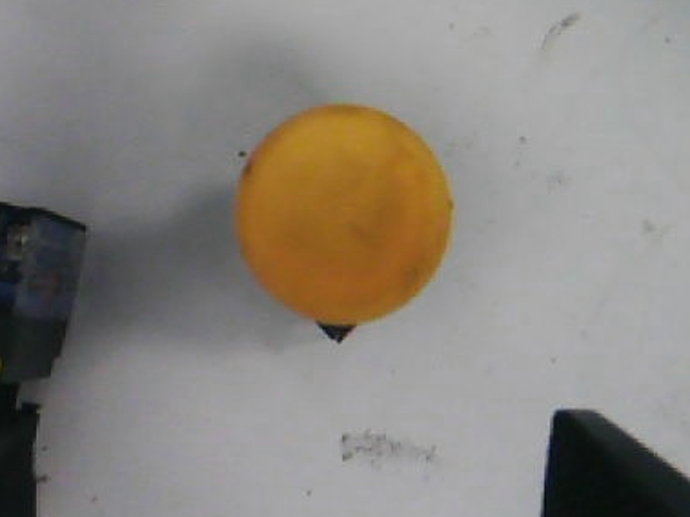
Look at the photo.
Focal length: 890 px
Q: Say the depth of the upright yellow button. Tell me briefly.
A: Approximately 153 millimeters.
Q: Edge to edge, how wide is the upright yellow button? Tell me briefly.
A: Somewhere near 38 millimeters.
